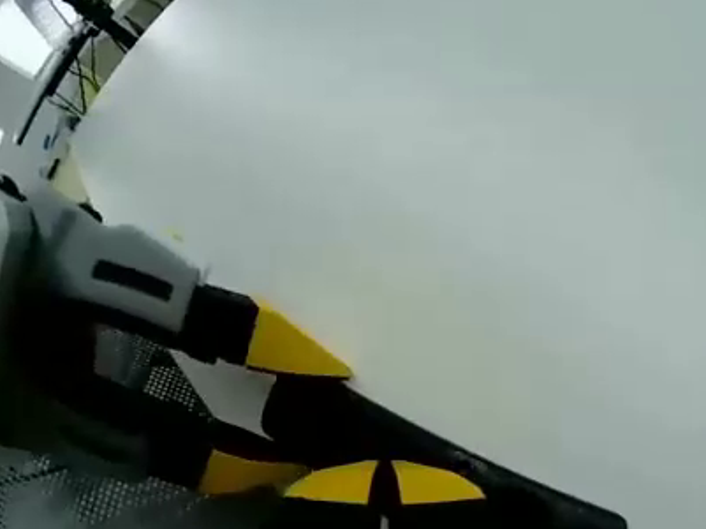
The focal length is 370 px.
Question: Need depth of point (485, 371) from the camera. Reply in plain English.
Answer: From the lens, point (485, 371) is about 135 millimetres away.

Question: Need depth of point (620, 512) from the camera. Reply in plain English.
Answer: From the lens, point (620, 512) is about 91 millimetres away.

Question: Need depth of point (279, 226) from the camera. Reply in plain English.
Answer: From the lens, point (279, 226) is about 203 millimetres away.

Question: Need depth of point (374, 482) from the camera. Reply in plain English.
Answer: From the lens, point (374, 482) is about 95 millimetres away.

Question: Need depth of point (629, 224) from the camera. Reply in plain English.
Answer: From the lens, point (629, 224) is about 123 millimetres away.

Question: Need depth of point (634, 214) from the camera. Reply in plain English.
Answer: From the lens, point (634, 214) is about 123 millimetres away.

